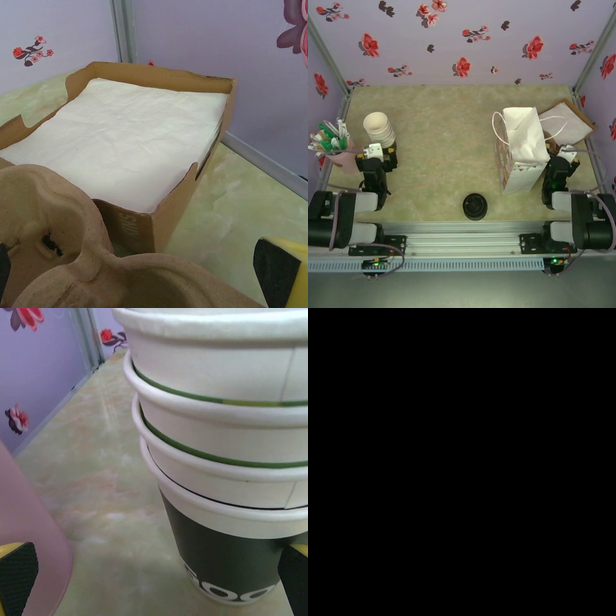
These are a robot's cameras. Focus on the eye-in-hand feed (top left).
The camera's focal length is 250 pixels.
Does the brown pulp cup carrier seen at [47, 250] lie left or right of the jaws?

I'd say left.

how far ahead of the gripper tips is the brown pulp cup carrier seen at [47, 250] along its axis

That'd be 5.4 cm.

